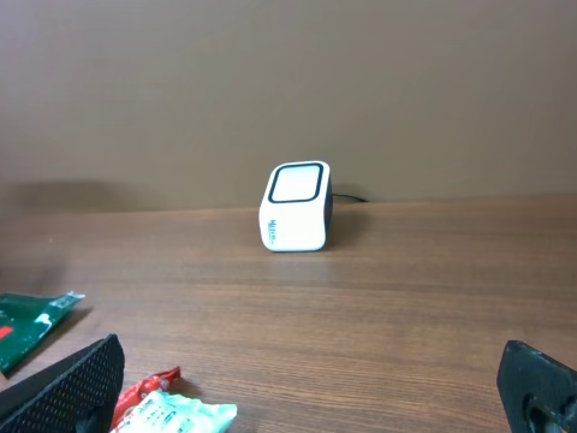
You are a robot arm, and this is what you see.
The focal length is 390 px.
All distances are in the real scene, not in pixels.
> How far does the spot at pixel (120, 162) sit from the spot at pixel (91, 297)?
Estimated: 31.9 centimeters.
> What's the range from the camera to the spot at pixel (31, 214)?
It's about 89.0 centimeters away.
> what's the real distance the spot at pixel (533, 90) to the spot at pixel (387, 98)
Roughly 19.2 centimeters.
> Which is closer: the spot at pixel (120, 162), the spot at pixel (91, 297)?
The spot at pixel (91, 297) is closest.
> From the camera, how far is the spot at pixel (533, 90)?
49.9 centimeters or so.
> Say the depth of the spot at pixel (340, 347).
That's 35.7 centimeters.
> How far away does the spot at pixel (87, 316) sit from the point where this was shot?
Close to 48.1 centimeters.
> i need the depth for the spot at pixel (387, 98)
It's 56.0 centimeters away.
